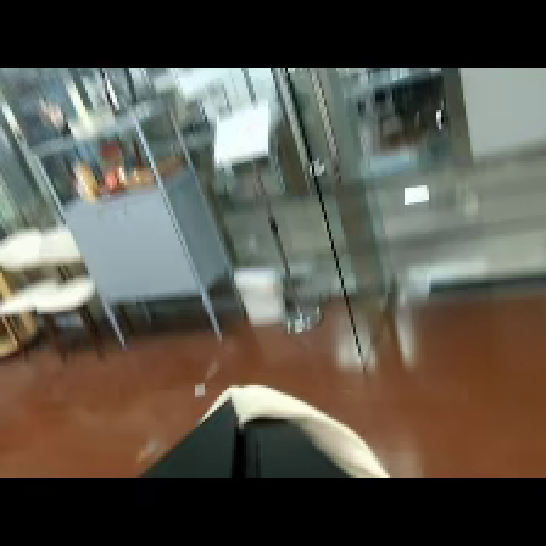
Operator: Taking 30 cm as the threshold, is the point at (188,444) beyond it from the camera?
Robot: no
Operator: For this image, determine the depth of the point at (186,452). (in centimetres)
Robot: roughly 14.2 cm
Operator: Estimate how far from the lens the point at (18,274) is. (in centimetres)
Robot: roughly 281.4 cm
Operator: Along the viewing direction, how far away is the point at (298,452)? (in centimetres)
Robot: roughly 14.5 cm
